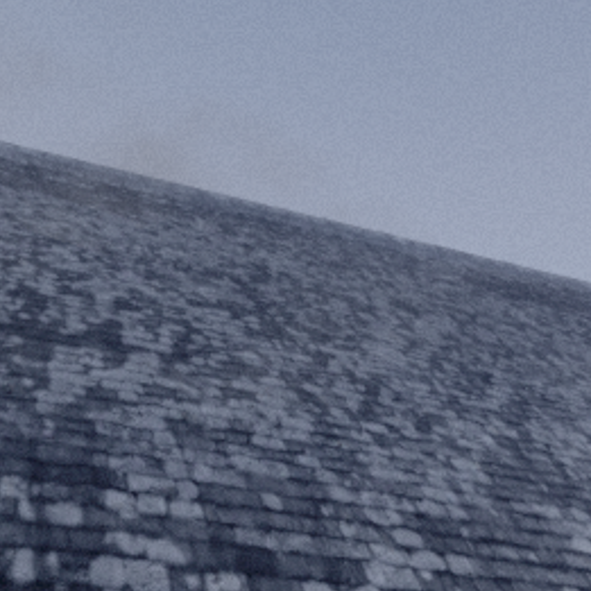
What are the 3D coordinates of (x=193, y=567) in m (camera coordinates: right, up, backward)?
(-0.95, -2.35, -6.51)

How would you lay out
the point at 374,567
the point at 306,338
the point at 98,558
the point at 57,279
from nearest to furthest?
the point at 98,558 → the point at 374,567 → the point at 57,279 → the point at 306,338

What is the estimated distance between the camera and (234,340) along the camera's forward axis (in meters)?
9.81

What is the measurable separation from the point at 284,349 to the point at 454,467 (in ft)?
8.07

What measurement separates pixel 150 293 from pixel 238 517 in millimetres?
3788

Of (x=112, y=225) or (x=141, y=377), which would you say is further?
(x=112, y=225)

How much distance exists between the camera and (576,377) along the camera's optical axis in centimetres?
1311

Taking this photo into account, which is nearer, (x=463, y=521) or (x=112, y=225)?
(x=463, y=521)

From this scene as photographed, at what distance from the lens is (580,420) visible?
11.9m

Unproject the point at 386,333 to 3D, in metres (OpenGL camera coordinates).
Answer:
(1.25, -0.55, -11.76)

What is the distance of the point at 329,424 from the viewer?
9100 mm

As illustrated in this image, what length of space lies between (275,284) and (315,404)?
294cm

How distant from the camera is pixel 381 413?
9781mm

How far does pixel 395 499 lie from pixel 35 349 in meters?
4.27

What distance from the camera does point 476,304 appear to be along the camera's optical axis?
46.8ft

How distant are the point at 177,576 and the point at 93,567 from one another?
2.44ft

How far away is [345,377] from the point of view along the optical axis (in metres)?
10.2

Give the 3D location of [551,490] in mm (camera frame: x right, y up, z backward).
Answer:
(2952, -2316, -10003)

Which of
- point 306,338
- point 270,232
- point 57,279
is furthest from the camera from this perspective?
point 270,232

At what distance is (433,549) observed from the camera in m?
8.14

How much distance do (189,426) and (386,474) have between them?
2.35 metres

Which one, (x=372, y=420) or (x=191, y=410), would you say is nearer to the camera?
(x=191, y=410)

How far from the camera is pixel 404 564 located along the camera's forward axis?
7.75 m
